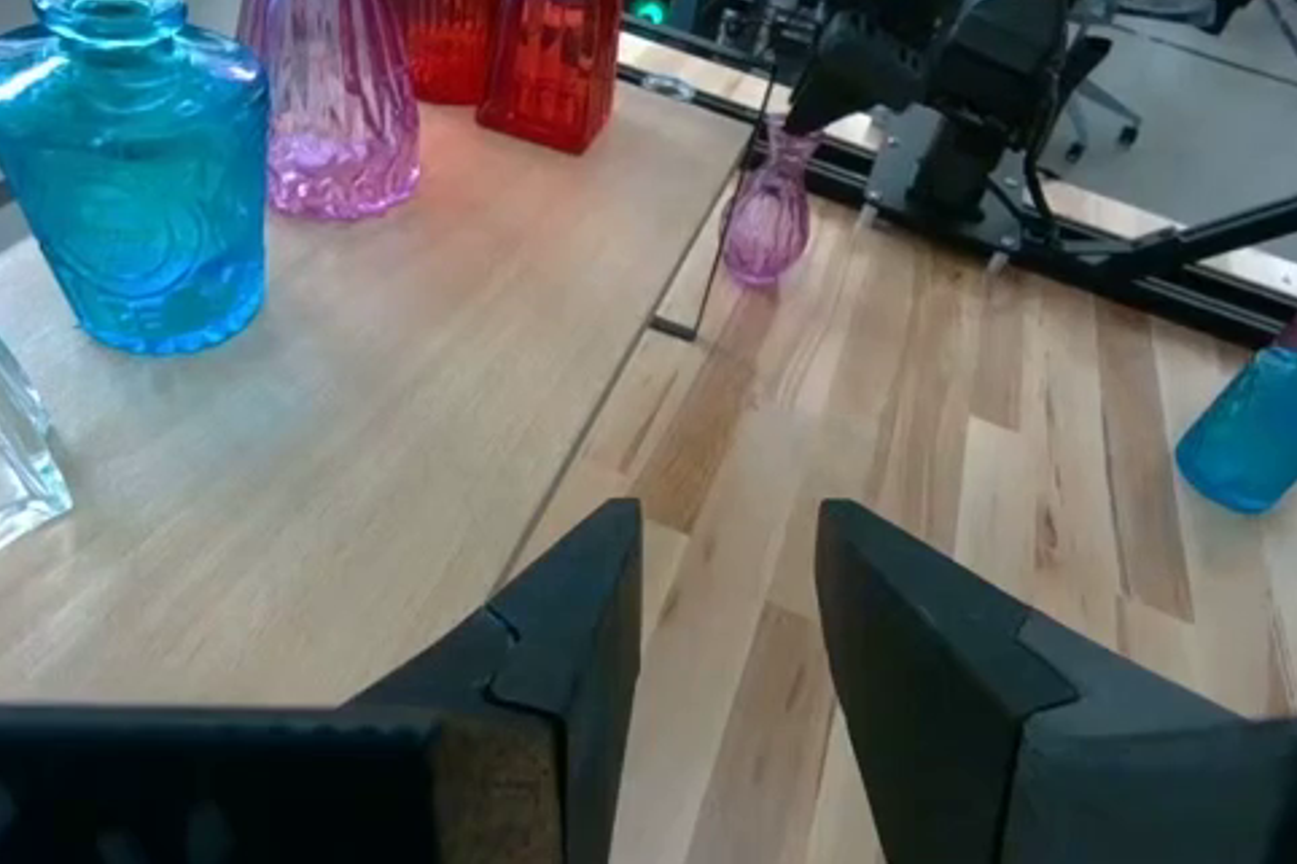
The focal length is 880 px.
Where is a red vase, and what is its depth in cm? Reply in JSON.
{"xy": [558, 33], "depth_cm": 36.3}
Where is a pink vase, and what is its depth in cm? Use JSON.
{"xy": [768, 232], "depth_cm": 58.1}
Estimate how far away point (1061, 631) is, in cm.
7.1
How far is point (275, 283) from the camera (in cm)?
29.4
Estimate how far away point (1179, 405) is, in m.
0.604
